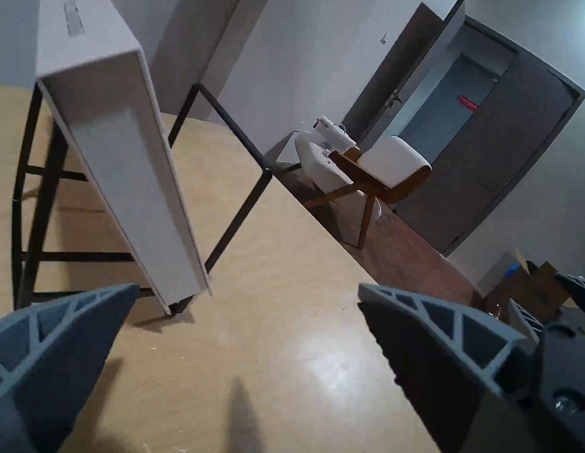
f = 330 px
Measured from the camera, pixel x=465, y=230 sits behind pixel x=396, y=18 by 84cm.
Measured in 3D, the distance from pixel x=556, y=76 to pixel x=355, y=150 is 217cm.
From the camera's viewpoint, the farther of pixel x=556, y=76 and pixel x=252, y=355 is pixel x=556, y=76.
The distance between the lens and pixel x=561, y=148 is 290cm.
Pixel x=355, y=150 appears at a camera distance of 260cm.
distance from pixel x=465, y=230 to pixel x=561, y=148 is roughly 120cm
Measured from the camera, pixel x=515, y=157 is 312cm away.
